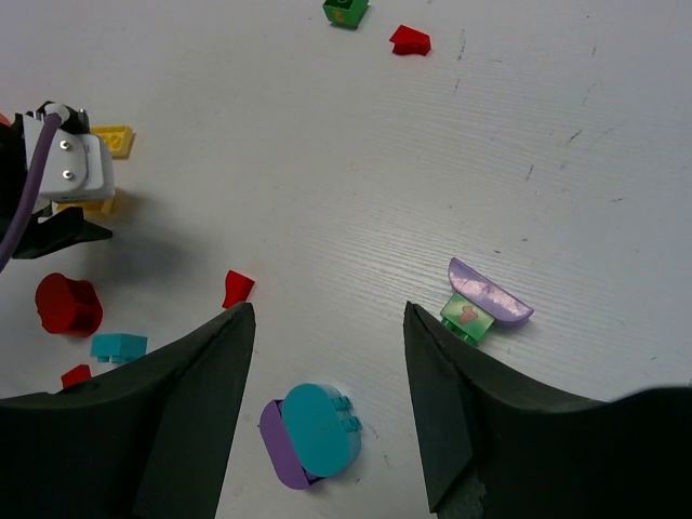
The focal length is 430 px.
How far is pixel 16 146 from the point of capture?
0.303 metres

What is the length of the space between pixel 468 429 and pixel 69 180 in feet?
0.971

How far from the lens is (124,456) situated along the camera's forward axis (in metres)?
0.064

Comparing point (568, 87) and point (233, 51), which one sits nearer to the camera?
point (568, 87)

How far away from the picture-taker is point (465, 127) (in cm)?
35.6

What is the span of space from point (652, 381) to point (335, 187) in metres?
0.273

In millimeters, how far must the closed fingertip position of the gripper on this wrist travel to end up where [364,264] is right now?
200

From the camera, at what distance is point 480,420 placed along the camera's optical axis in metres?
0.067

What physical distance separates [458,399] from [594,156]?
12.27 inches

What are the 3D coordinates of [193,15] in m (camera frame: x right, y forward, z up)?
(-0.181, 0.494, 0.295)

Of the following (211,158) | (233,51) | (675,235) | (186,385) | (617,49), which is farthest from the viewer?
(233,51)

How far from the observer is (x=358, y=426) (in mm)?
303

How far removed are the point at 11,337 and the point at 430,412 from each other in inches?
19.66

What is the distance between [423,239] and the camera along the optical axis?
0.339 m

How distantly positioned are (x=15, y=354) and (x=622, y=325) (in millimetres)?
548

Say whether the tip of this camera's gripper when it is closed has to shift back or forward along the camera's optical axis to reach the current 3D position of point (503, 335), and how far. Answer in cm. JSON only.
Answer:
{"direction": "forward", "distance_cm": 15.2}

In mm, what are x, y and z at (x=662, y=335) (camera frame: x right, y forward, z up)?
(207, 274, -46)

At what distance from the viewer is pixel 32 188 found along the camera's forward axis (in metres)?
0.261

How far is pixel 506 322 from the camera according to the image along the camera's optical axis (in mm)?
278

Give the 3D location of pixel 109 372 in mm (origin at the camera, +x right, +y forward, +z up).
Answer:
(-48, 85, -22)

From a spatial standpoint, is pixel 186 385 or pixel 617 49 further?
pixel 617 49

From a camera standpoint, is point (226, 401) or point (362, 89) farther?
point (362, 89)

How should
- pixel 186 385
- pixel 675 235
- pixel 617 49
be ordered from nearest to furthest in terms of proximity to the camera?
pixel 186 385 < pixel 675 235 < pixel 617 49

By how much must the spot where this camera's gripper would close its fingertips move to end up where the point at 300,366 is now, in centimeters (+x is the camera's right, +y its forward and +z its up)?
(-3.1, 19.0, -6.4)

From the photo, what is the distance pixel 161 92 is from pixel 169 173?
0.109 m

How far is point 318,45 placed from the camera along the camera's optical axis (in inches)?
16.78

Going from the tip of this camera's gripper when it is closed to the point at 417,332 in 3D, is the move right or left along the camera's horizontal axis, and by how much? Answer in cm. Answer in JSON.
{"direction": "right", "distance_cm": 2.7}
